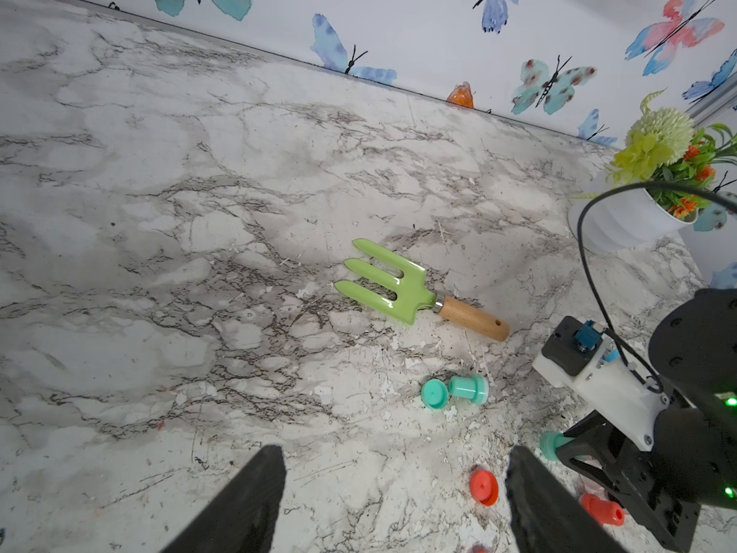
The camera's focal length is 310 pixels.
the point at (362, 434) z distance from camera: 26.9 centimetres
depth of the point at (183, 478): 22.5 centimetres
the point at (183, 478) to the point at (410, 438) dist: 17.6 centimetres
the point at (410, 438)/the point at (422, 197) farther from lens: The point at (422, 197)
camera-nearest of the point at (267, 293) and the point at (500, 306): The point at (267, 293)
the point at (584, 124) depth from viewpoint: 61.6 centimetres
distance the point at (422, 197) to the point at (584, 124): 47.9 centimetres
